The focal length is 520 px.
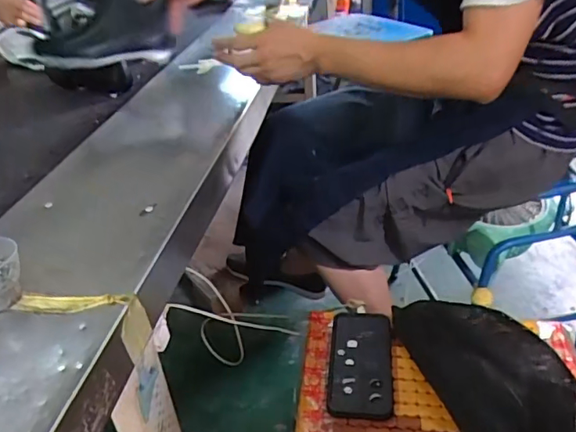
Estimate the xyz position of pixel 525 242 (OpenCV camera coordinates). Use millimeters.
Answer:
(484, 54, 1079)

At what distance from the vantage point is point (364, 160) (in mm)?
995

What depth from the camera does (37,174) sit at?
78.3cm

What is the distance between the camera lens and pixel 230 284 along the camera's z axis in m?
1.430

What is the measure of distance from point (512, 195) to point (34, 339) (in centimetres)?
81.7

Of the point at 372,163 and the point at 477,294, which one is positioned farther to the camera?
the point at 477,294

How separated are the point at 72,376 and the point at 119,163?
654 millimetres

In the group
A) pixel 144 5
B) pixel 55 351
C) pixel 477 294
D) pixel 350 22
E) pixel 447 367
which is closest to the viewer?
pixel 55 351

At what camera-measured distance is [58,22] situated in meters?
1.508

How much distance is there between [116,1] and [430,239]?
0.736 meters

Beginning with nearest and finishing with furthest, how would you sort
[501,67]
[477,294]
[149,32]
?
[501,67], [149,32], [477,294]

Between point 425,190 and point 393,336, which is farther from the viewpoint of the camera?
point 425,190

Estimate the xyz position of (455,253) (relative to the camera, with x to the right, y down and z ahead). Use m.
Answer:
(0.396, 0.088, 1.243)

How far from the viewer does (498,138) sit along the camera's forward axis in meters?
0.901

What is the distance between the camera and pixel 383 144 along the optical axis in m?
1.116

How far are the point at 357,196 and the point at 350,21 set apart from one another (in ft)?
3.199

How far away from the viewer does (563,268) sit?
1.637 meters

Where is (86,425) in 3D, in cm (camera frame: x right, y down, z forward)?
(-15.2, 15.8, 38.6)

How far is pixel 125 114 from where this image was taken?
0.931 m

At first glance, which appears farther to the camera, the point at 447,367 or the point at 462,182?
the point at 462,182

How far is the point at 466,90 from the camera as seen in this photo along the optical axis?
745 mm

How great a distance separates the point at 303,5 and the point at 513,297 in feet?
3.528

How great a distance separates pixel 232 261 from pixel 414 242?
582 mm
